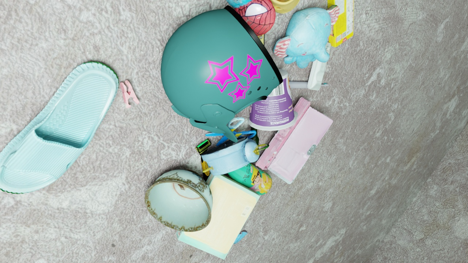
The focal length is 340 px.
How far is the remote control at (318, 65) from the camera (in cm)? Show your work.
Opposite edges: (327, 43), (315, 90)
True span across the view: about 13.4 cm
Apparent span = sqrt((327 - 315)^2 + (90 - 43)^2) = 49 px
Depth = focal length * true span / apparent span = 340 * 13.4 / 49 = 93.0 cm
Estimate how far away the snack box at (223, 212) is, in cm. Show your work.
Opposite edges: (237, 182), (199, 249)
True span across the view: about 19.9 cm
Apparent span = sqrt((237 - 199)^2 + (249 - 182)^2) = 77 px
Depth = focal length * true span / apparent span = 340 * 19.9 / 77 = 87.9 cm
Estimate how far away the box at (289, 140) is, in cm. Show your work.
Opposite edges: (309, 102), (263, 169)
True span across the view: about 23.2 cm
Apparent span = sqrt((309 - 263)^2 + (169 - 102)^2) = 81 px
Depth = focal length * true span / apparent span = 340 * 23.2 / 81 = 97.4 cm
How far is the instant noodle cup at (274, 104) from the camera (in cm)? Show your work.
Opposite edges: (279, 69), (279, 130)
True span across the view: about 14.9 cm
Apparent span = 130 - 69 = 61 px
Depth = focal length * true span / apparent span = 340 * 14.9 / 61 = 83.0 cm
